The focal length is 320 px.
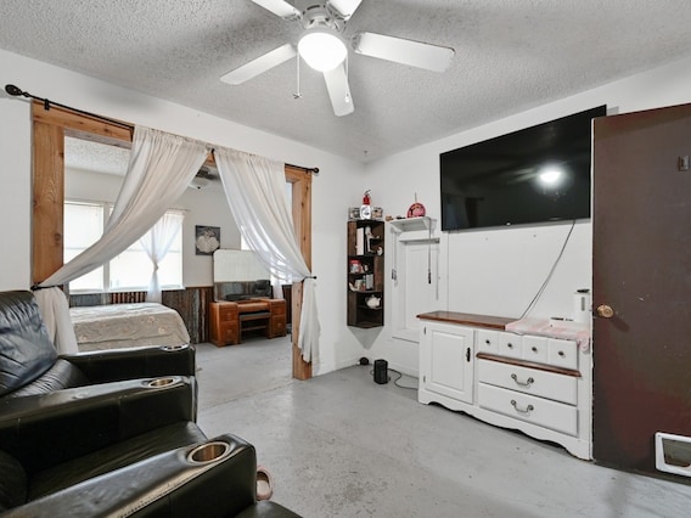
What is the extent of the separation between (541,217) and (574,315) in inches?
31.4

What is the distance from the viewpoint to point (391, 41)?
1541 mm

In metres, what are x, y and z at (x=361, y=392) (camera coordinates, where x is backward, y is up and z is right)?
(-3.11, -1.28, 0.17)

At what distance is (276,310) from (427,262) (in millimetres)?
3107

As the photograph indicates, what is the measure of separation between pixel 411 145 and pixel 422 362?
2307 mm

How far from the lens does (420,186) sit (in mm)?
3535

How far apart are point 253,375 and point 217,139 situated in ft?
8.18

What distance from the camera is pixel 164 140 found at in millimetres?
2628

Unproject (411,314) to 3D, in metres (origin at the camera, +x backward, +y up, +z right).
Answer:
(-3.64, -0.63, 0.76)

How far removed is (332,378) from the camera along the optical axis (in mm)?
3504

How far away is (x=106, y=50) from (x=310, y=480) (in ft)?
9.49

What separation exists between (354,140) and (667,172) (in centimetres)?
254

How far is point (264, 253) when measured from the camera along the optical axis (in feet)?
10.4

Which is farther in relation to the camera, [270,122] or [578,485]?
[270,122]

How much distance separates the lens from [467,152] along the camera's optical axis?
300cm

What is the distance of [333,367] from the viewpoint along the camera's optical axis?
12.4ft

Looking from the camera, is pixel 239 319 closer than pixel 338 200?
No

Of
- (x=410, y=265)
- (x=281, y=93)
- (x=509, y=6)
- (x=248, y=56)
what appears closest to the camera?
(x=509, y=6)

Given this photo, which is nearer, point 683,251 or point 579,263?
point 683,251

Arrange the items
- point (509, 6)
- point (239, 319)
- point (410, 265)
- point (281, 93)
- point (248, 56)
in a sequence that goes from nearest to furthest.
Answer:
point (509, 6)
point (248, 56)
point (281, 93)
point (410, 265)
point (239, 319)

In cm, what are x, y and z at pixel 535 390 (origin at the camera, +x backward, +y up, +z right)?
(-216, -91, 132)

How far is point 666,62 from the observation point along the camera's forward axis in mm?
2015

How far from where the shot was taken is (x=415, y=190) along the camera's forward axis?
3585mm
